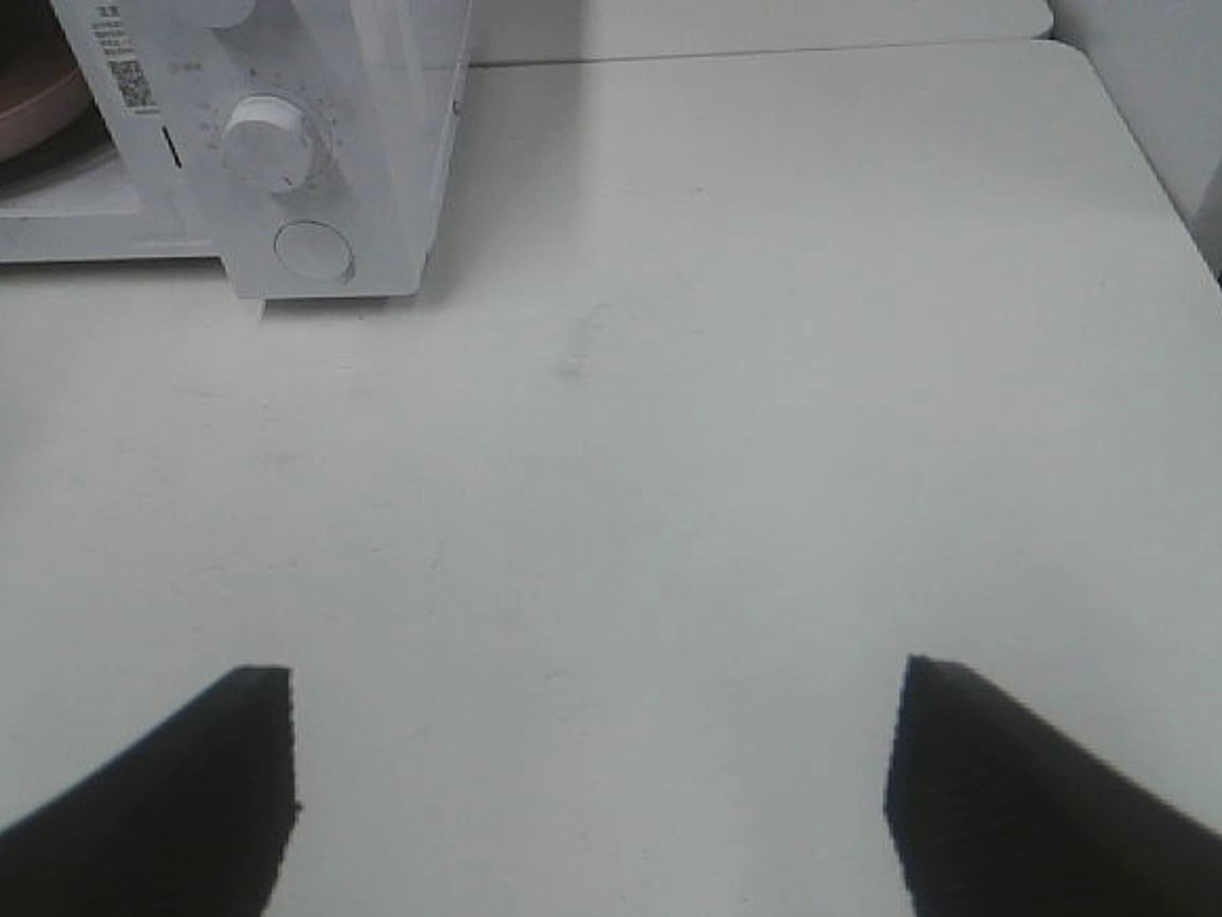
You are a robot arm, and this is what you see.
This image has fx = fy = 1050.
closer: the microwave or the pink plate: the microwave
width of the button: 3.6 cm
